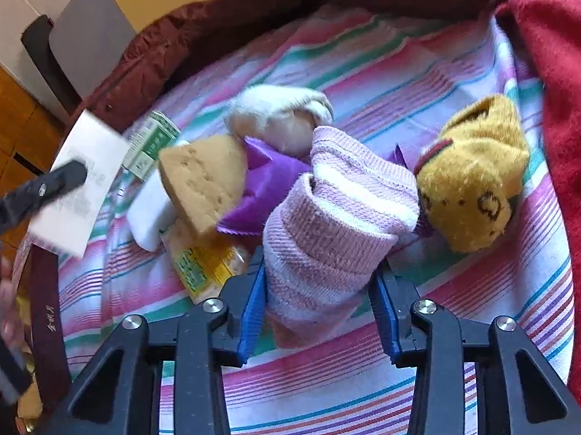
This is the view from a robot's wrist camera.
The width across the rolled pink-and-white sock at (332, 233) works out to 44 millimetres.
Weighing the rolled pink-and-white sock at (332, 233) against the purple wrapper at (265, 184) for camera distance, the nearer is the rolled pink-and-white sock.
A straight line from the cream sock at (278, 116) to the small green-and-white box at (150, 144) would be 170 millimetres long.
Of the white block at (150, 216) and the small green-and-white box at (150, 144), the one sitting further away is the small green-and-white box.
The yellow snack packet at (204, 261) is at a depth of 163 millimetres.
In camera coordinates, the yellow sock at (473, 175) has a depth of 102 millimetres.
